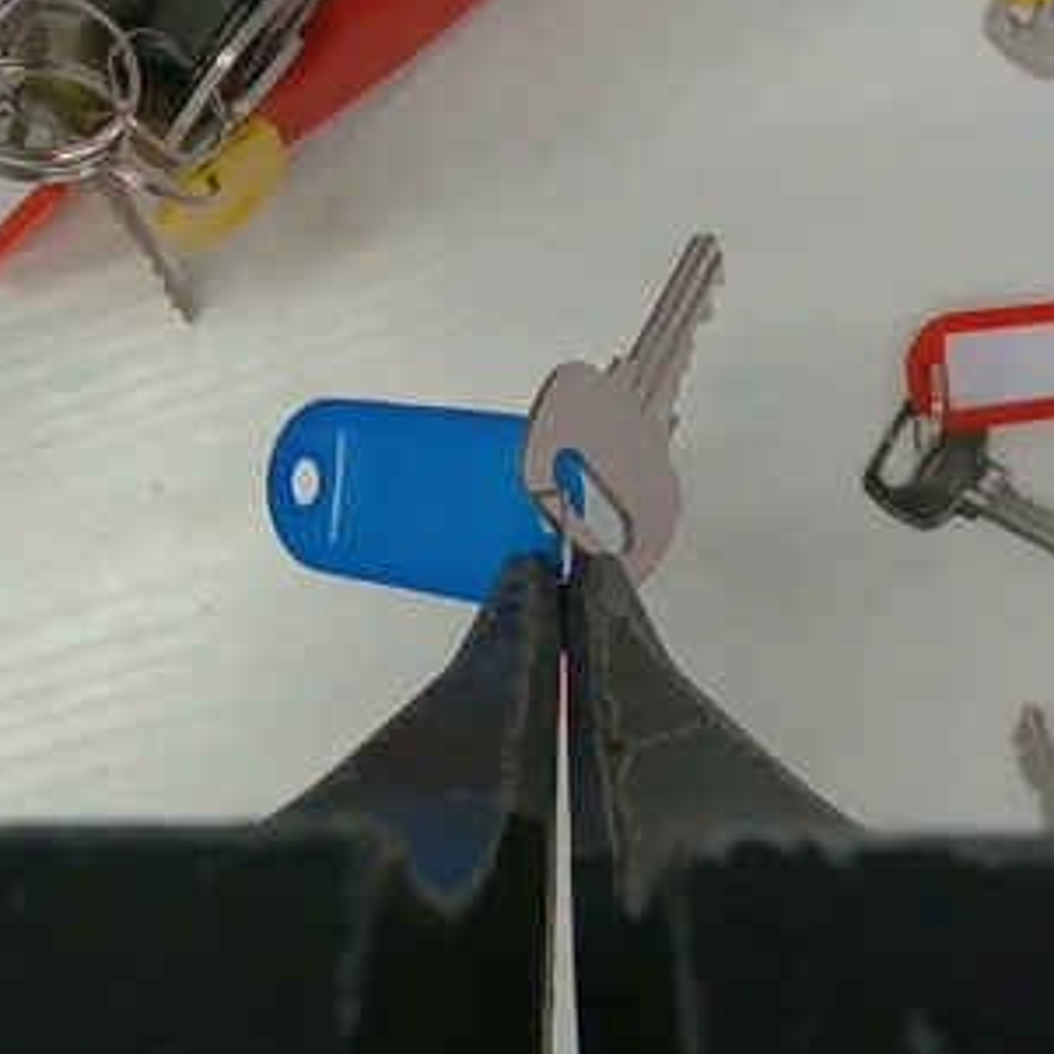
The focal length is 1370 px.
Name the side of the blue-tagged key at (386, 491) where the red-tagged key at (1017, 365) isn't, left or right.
left

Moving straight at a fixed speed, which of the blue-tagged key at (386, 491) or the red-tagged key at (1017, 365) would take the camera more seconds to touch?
the red-tagged key

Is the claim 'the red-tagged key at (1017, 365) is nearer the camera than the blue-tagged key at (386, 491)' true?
no

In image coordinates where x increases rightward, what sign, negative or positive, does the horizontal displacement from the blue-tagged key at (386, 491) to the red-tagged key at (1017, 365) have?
positive

